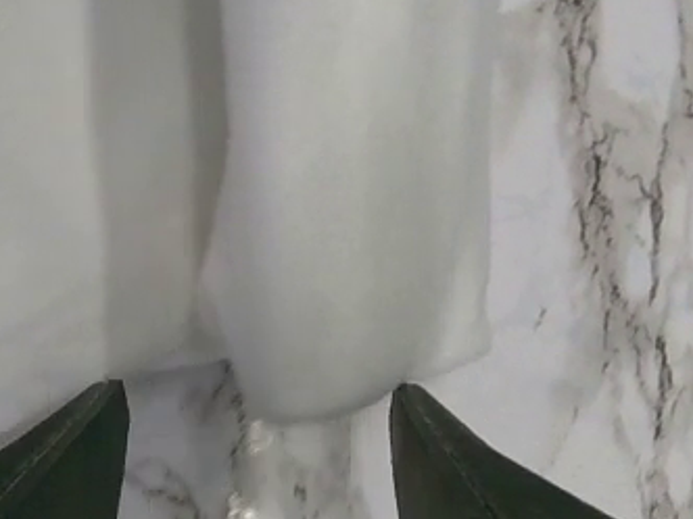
viewer distance to the spot at pixel column 543, row 128:
8in
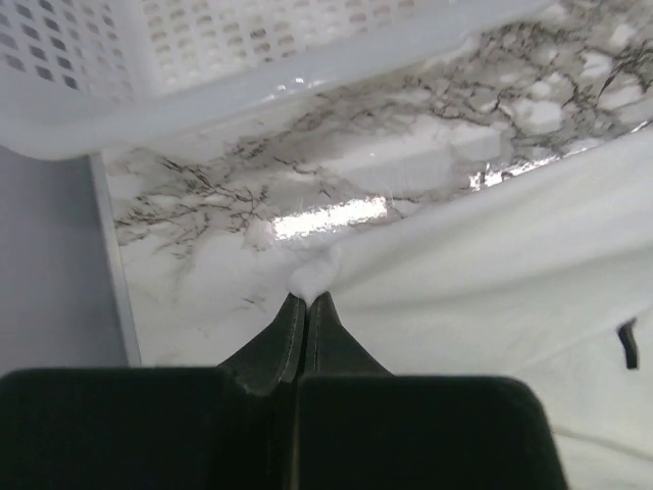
viewer distance to the spot at pixel column 15, row 262:
9in
